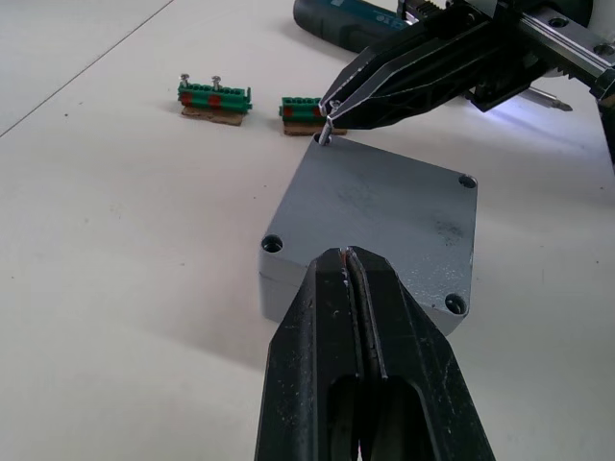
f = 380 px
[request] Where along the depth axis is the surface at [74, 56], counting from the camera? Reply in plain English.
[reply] The camera sees the surface at [74, 56] at a depth of 28.0 centimeters.
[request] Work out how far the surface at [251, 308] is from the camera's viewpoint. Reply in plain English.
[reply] The surface at [251, 308] sits 17.6 centimeters from the camera.
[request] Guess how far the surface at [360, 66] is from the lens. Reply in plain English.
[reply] In this image, the depth of the surface at [360, 66] is roughly 15.3 centimeters.
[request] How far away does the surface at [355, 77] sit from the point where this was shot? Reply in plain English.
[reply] The camera depth at the surface at [355, 77] is 15.5 centimeters.
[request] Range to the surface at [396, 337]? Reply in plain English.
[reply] The surface at [396, 337] has a depth from the camera of 6.2 centimeters.
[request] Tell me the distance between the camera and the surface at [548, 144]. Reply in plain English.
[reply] The range from the camera to the surface at [548, 144] is 27.9 centimeters.
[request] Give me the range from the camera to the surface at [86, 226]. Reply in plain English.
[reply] From the look of it, the surface at [86, 226] is 19.3 centimeters from the camera.
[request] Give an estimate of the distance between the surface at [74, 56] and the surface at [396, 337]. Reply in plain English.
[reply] The Euclidean distance from the surface at [74, 56] to the surface at [396, 337] measures 32.4 centimeters.
